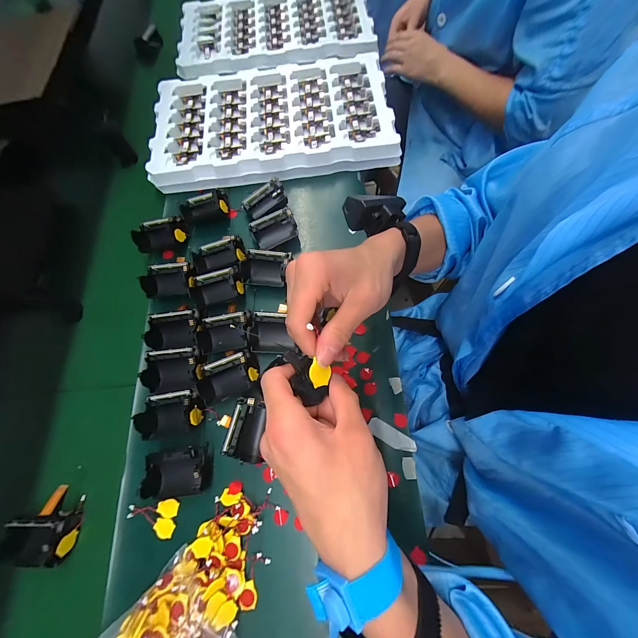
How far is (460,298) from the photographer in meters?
0.359

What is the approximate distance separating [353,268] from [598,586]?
0.869 ft

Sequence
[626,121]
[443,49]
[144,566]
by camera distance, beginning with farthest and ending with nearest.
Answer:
[443,49], [144,566], [626,121]

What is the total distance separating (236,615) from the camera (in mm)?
286

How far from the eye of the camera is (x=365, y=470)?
0.167 m

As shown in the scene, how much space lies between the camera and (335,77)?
50.8cm

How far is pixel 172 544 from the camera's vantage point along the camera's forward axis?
1.032ft

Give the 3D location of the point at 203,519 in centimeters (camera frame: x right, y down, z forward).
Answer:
(-13.6, 23.6, 32.3)

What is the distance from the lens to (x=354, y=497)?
15.8 cm

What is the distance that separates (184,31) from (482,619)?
3.658 ft

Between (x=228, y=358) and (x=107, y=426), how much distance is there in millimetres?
216

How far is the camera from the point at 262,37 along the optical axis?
1.994 ft

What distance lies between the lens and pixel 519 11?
16.59 inches

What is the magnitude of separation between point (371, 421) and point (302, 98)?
22.52 inches

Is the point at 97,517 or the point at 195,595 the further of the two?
the point at 97,517

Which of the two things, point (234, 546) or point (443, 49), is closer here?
point (234, 546)

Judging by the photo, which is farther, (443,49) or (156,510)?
(443,49)

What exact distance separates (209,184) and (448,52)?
529mm

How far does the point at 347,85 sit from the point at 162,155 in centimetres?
36.0

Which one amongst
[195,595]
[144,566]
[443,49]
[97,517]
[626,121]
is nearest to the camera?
[626,121]

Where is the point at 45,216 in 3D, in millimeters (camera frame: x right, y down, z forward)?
(-550, -206, 552)

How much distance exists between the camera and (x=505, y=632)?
17.7 centimetres

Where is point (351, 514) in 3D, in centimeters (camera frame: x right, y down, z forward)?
(1.8, 11.0, 15.5)
